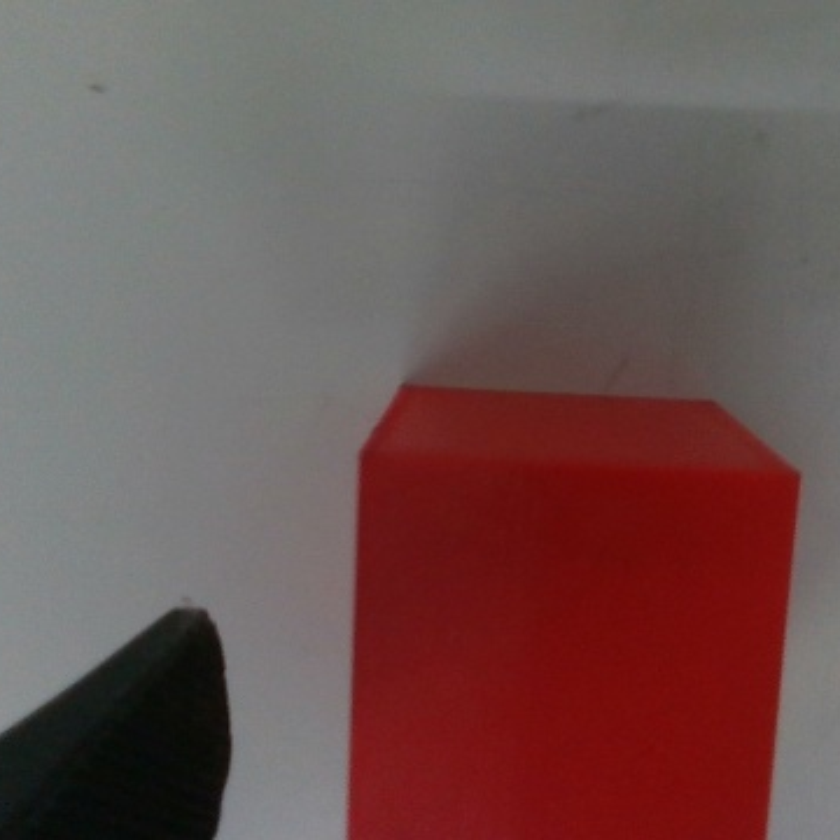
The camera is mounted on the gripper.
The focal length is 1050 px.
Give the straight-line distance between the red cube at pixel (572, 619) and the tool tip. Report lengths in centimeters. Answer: 1
